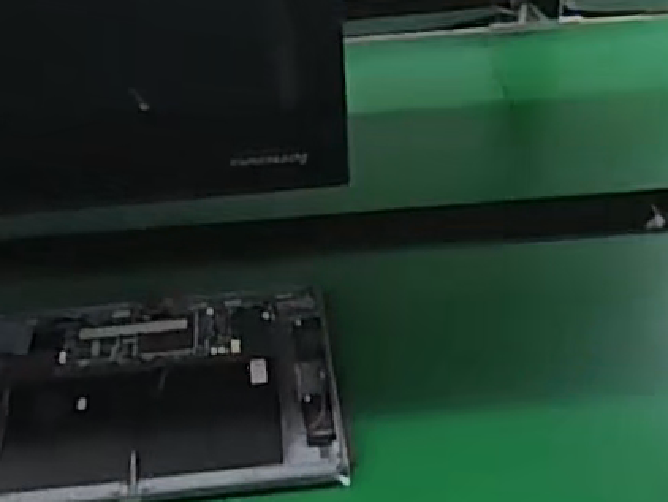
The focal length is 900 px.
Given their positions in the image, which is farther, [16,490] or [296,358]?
[296,358]

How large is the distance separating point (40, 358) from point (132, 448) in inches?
4.19

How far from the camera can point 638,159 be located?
0.91 m

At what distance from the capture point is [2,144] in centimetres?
60.6

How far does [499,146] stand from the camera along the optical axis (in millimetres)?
941

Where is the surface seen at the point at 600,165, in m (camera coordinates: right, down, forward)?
(0.269, -0.086, 0.918)

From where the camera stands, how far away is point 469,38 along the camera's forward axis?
968 mm

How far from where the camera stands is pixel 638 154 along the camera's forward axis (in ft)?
2.97

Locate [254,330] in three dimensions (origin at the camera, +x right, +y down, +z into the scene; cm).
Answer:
(-5.6, 5.5, 63.3)

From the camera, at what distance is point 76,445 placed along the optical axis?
22.40 inches

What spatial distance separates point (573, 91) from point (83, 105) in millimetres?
544

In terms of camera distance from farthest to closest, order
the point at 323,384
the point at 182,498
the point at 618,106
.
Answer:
the point at 618,106
the point at 323,384
the point at 182,498

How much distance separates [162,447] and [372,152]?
1.512ft

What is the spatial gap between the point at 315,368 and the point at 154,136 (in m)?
0.19

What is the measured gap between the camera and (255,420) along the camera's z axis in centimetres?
57.9

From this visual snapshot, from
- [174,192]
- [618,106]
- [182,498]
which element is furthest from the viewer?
[618,106]

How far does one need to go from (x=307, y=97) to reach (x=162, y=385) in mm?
215

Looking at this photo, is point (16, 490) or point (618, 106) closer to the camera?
point (16, 490)

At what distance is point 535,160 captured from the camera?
935 millimetres

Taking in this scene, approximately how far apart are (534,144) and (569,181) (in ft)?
0.17

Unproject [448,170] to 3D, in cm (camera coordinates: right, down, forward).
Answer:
(11.9, -8.4, 94.4)

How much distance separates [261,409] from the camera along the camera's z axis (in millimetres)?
585

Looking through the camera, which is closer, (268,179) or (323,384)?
(323,384)
